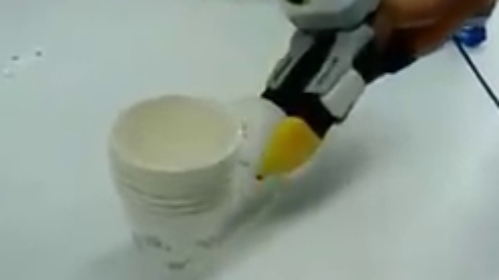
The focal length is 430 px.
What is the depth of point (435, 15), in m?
0.291
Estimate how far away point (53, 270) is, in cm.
29.7
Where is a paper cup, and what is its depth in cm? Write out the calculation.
Pixel: (176, 146)
Edge pixels: (111, 172), (233, 190)
Apparent size = √((233 - 111)² + (190 - 172)²) = 123 px
Real size ≈ 7.4 cm
Distance = focal length · real size / apparent size = 430 · 7.4 / 123 = 25.9 cm
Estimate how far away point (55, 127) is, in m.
0.421
